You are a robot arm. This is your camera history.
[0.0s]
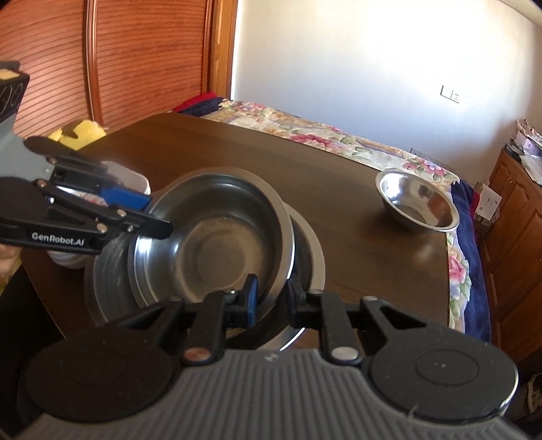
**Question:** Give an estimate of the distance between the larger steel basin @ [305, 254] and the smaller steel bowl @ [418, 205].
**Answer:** It's about 26.8 cm.

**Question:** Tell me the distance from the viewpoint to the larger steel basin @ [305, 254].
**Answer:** Approximately 15.7 cm.

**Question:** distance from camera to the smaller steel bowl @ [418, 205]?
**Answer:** The depth is 33.1 cm.

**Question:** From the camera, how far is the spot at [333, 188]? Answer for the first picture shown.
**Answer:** 35.9 cm from the camera.

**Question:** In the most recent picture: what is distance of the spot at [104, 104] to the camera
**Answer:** The depth is 78.8 cm.

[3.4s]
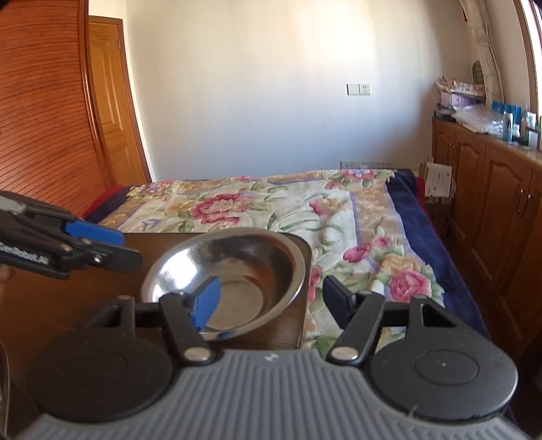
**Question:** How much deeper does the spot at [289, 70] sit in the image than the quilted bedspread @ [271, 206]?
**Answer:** Around 60.9 cm, I think.

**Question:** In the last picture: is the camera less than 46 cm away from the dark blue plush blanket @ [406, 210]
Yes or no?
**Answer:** No.

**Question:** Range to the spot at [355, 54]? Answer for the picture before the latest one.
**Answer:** It's 158.7 cm away.

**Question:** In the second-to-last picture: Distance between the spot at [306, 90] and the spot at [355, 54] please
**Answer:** Straight line: 55.0 cm.

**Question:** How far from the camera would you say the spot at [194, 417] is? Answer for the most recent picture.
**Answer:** That's 3.8 cm.

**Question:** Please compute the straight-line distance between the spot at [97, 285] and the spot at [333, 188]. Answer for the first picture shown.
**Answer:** Close to 31.9 cm.

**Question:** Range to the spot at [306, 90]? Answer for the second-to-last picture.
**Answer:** 195.9 cm from the camera.

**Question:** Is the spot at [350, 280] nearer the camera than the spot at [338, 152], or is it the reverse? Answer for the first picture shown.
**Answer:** The spot at [350, 280] is nearer the lens.

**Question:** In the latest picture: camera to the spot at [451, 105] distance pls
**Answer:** Depth: 123.2 cm.

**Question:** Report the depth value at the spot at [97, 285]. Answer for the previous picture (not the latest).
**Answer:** Around 13.2 cm.

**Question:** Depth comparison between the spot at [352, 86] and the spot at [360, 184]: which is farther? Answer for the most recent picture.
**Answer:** The spot at [352, 86], I'd say.

